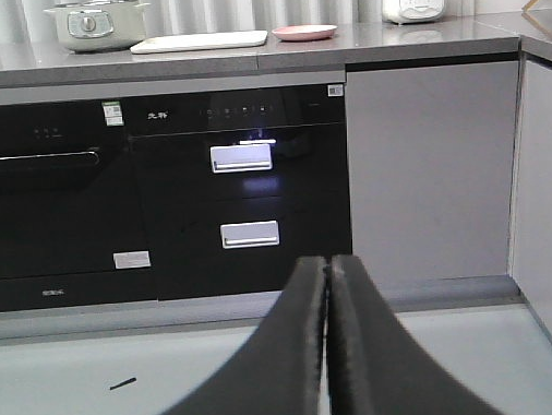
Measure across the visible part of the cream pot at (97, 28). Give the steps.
Physical size ≈ 13.0 cm
Edges: (96, 1), (99, 49)
Size in the image = √((99 − 96)² + (49 − 1)²) = 48 px
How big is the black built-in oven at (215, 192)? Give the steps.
Physical size ≈ 57.1 cm
Edges: (142, 198), (347, 183)
Size in the image = √((347 − 142)² + (198 − 183)²) = 206 px
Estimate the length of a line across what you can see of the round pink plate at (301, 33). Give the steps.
Physical size ≈ 17.4 cm
Edges: (273, 33), (333, 33)
Size in the image = 333 − 273 = 60 px
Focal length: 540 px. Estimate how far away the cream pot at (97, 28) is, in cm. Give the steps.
Distance from the camera = focal length × physical size ÷ size in the image = 540 × 13.0 ÷ 48 = 146.2 cm
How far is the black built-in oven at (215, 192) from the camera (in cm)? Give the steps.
Distance from the camera = focal length × physical size ÷ size in the image = 540 × 57.1 ÷ 206 = 149.7 cm
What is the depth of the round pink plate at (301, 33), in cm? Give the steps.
Distance from the camera = focal length × physical size ÷ size in the image = 540 × 17.4 ÷ 60 = 156.6 cm
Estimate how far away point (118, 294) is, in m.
1.61
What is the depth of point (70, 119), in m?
1.42
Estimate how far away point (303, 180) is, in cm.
151.2
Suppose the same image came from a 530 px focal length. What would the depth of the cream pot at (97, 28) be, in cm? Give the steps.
Distance from the camera = focal length × physical size ÷ size in the image = 530 × 13.0 ÷ 48 = 143.5 cm
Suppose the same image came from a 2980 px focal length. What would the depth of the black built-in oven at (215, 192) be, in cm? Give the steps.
Distance from the camera = focal length × physical size ÷ size in the image = 2980 × 57.1 ÷ 206 = 826.0 cm
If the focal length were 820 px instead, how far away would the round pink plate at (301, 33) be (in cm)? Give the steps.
Distance from the camera = focal length × physical size ÷ size in the image = 820 × 17.4 ÷ 60 = 237.8 cm
